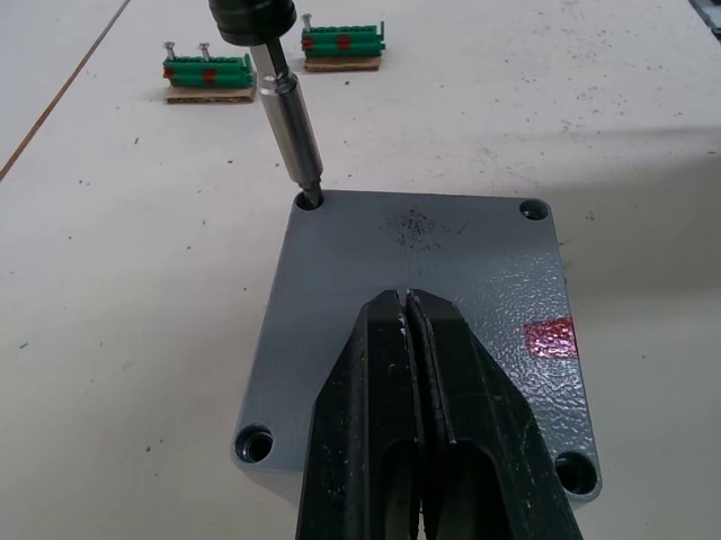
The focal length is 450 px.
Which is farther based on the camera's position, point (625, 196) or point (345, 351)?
point (625, 196)

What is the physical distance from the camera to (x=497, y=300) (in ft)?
0.337

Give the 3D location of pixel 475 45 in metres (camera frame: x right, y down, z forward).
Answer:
(0.069, -0.132, 0.263)

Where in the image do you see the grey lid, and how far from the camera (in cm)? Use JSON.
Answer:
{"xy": [418, 271], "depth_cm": 10.8}

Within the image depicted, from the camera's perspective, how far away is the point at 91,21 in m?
0.296

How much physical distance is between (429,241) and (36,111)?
24.6 cm

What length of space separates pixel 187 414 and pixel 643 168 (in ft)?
0.707

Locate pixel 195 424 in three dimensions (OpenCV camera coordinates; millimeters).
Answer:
(-53, 51, 141)

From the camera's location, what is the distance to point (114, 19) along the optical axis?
0.297 meters

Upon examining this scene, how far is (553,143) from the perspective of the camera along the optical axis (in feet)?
0.697

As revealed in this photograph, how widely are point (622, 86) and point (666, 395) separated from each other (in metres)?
0.176

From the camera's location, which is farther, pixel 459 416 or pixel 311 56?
pixel 311 56

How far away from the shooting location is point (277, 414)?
88 millimetres

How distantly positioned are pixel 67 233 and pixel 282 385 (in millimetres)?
152

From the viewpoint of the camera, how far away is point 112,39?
0.281m

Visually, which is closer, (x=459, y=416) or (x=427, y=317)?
(x=459, y=416)

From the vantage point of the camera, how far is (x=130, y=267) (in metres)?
0.178

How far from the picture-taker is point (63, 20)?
0.298 metres
